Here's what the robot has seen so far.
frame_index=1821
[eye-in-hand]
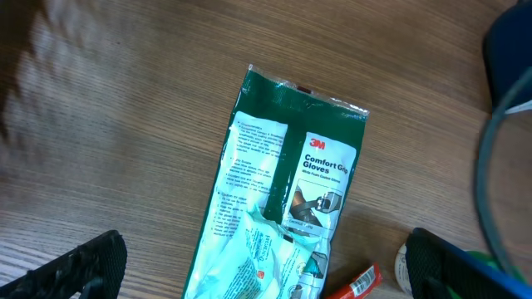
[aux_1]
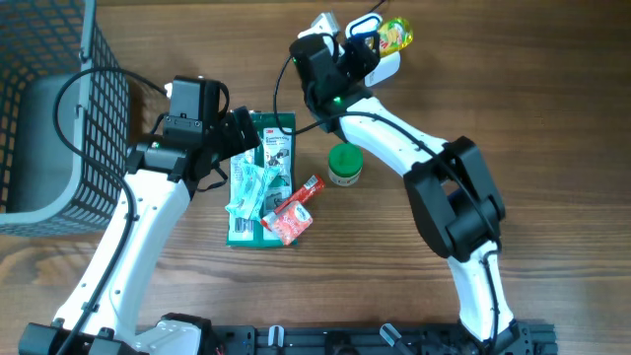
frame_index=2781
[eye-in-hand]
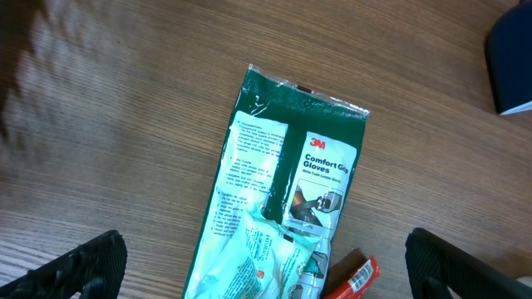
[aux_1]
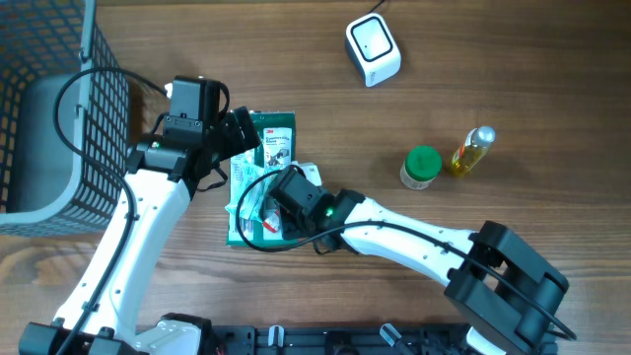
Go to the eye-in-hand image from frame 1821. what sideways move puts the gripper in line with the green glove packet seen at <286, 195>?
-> Right by 0.019 m
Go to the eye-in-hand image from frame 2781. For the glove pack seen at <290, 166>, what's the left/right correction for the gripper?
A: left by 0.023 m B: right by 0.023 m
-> B
